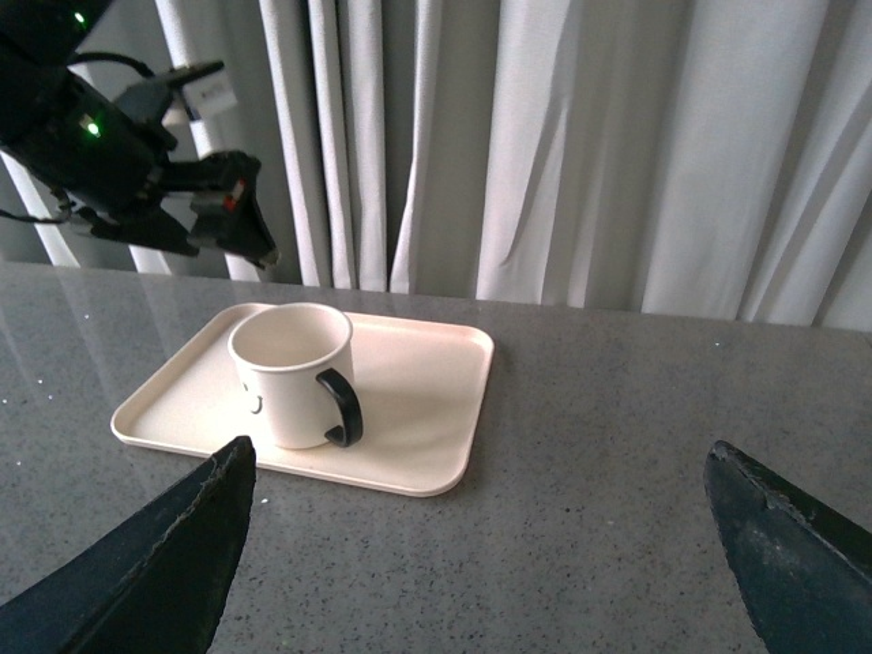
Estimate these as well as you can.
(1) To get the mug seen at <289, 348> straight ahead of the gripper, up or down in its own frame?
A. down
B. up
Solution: A. down
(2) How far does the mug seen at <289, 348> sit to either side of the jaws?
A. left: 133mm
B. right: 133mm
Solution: A. left: 133mm
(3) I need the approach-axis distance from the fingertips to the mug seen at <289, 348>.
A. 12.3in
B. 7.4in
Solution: A. 12.3in
